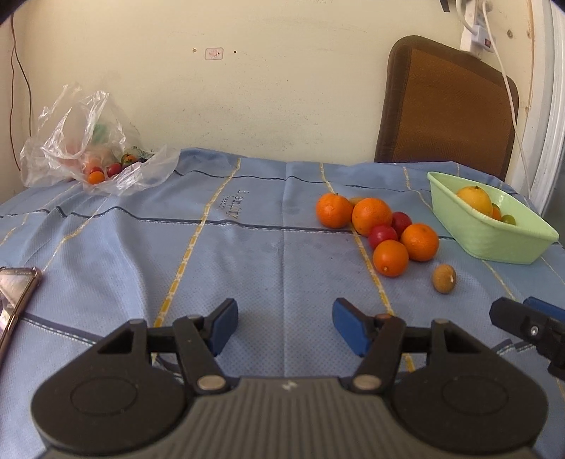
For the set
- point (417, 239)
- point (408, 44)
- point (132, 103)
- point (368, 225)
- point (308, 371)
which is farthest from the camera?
point (132, 103)

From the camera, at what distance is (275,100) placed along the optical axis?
16.94 inches

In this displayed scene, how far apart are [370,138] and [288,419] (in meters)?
0.514

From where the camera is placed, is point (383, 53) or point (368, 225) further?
point (383, 53)

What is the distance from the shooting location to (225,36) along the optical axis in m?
0.354

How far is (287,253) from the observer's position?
22.7cm

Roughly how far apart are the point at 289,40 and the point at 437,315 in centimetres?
47.0

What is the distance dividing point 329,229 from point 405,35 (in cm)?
42.7

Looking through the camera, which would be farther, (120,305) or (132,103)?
(132,103)

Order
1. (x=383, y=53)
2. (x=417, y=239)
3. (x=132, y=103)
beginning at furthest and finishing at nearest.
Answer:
(x=132, y=103) > (x=383, y=53) > (x=417, y=239)

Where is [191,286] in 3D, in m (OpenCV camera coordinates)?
(-0.071, 0.032, 0.181)

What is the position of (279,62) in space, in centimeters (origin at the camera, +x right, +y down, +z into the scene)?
(-1.7, -32.1, 38.9)

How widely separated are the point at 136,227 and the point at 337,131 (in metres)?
0.390

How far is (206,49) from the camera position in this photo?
0.366 metres

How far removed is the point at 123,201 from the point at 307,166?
315 mm

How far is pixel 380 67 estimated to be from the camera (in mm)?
389

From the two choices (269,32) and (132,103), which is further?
(132,103)

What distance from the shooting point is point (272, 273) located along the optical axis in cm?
20.3

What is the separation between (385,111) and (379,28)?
0.172m

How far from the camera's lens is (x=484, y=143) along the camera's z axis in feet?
1.465

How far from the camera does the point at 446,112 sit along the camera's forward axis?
0.413 meters

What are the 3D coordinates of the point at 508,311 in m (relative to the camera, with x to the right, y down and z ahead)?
(0.129, 0.040, 0.111)

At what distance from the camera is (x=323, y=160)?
0.498 m
